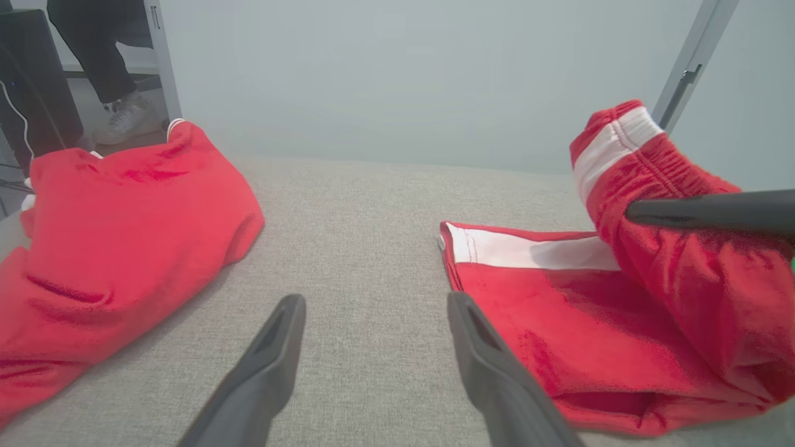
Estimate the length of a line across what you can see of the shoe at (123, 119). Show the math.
Real span ≈ 15.2 cm
Endpoints: (117, 101), (130, 139)
Span in the image = √((130 − 117)² + (139 − 101)²) = 40 px
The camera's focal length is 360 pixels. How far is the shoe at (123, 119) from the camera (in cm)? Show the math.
Depth = focal length × real span ÷ span in the image = 360 × 15.2 ÷ 40 = 136.8 cm
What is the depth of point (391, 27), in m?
0.632
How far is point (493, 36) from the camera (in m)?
0.641
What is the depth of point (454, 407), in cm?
18.8
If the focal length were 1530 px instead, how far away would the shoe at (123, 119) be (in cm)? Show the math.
Depth = focal length × real span ÷ span in the image = 1530 × 15.2 ÷ 40 = 581.4 cm
